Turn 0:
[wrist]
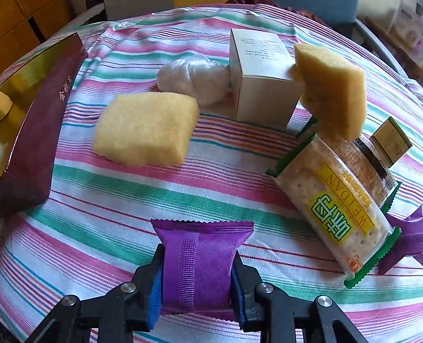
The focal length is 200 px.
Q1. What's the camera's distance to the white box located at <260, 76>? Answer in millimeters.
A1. 134 millimeters, roughly.

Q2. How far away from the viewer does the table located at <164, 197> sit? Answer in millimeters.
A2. Somewhere near 142 millimeters.

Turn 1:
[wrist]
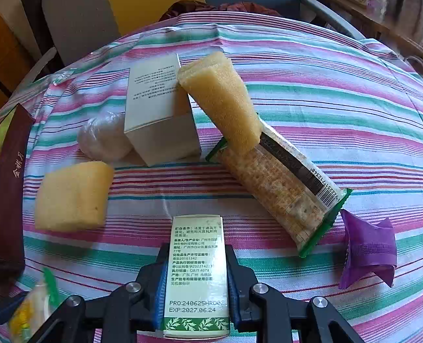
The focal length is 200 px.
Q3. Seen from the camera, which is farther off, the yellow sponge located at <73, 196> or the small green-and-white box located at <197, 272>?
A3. That's the yellow sponge.

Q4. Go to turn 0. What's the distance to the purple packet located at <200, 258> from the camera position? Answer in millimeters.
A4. It's about 88 millimeters away.

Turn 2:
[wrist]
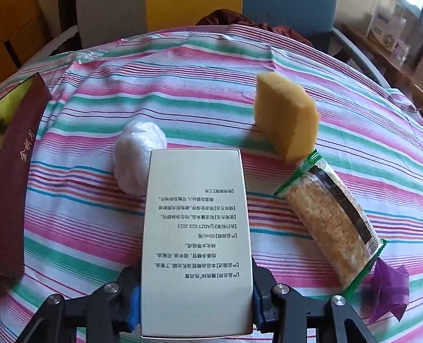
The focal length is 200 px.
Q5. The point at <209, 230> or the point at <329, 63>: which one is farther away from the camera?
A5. It's the point at <329, 63>.

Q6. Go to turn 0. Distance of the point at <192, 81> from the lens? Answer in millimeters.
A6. Somewhere near 165 millimeters.

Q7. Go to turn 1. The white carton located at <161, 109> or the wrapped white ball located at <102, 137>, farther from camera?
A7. The wrapped white ball is further away.

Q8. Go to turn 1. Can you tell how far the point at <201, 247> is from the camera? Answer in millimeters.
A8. 104 millimeters or so.

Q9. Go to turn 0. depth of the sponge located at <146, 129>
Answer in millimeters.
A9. Maybe 128 millimeters.

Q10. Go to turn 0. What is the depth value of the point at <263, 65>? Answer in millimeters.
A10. I'd say 141 millimeters.

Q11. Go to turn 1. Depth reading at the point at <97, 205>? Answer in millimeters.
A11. It's about 137 millimeters away.

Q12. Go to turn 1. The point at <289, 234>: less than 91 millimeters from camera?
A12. Nope

